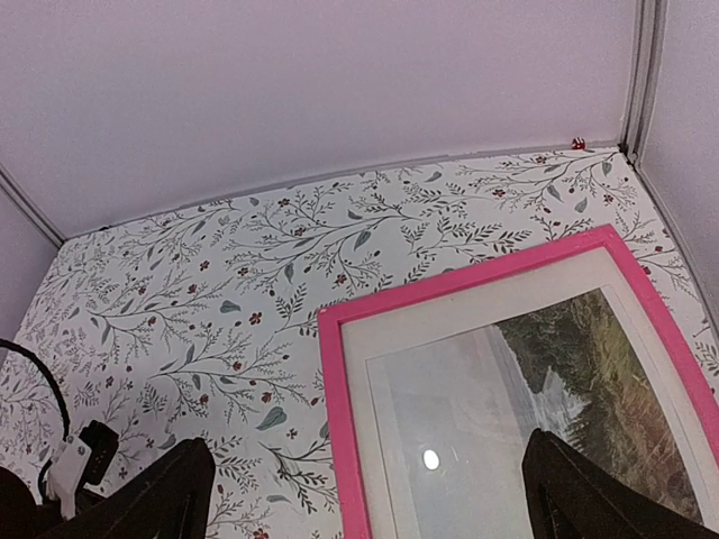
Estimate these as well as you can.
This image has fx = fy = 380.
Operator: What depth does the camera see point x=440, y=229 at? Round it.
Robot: 44 centimeters
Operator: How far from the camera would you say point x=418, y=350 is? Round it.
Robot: 35 centimeters
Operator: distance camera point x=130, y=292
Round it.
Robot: 52 centimeters
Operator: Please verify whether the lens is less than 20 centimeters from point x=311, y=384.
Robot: no
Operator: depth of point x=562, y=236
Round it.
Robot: 39 centimeters
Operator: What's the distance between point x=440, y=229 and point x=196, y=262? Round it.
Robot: 34 centimeters
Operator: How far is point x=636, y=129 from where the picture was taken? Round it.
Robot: 44 centimeters
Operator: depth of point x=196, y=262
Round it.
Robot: 52 centimeters
